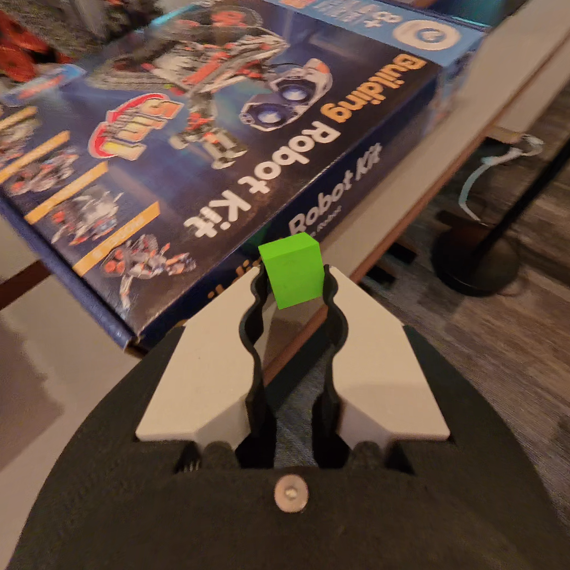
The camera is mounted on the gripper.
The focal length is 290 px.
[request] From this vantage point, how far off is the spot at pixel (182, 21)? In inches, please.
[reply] About 9.8in
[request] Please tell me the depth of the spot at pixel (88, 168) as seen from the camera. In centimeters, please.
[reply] About 16.4cm
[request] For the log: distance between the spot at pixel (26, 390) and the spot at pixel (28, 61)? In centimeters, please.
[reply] About 33.4cm
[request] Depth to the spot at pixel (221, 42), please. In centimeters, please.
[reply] About 22.6cm
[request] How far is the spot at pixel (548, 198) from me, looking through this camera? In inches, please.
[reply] About 62.1in
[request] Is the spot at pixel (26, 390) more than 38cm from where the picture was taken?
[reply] No
